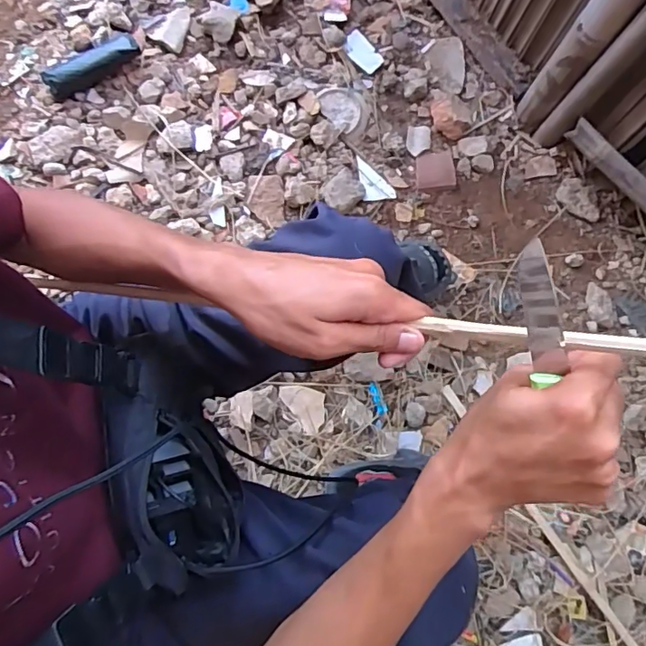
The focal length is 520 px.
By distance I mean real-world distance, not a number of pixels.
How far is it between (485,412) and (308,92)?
3.312ft

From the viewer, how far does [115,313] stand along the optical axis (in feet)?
1.94

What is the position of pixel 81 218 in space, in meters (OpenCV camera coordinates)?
(-0.193, -0.084, 0.416)

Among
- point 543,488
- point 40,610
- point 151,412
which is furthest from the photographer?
point 151,412

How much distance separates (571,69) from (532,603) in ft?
3.32

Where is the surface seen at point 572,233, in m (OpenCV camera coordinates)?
(0.554, -0.198, 1.153)

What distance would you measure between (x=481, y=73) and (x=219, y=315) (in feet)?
3.31

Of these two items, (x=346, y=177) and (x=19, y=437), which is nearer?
(x=19, y=437)

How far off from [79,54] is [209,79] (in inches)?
11.22

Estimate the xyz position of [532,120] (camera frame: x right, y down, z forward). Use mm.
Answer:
(467, -451, 1156)

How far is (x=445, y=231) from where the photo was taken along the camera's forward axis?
112.7 cm

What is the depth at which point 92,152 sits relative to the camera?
1.11 m

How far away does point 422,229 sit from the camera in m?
1.12

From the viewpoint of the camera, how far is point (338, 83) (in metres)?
1.17

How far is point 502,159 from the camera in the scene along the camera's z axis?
46.58 inches

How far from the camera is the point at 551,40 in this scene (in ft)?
3.57

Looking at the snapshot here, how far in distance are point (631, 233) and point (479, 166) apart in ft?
1.21

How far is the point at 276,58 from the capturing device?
3.898ft

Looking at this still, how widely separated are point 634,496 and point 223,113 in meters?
1.16

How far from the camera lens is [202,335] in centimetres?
52.7

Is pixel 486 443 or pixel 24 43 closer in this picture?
pixel 486 443

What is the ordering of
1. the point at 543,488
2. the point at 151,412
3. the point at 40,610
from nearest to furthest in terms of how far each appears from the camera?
1. the point at 543,488
2. the point at 40,610
3. the point at 151,412

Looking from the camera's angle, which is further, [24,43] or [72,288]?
[24,43]
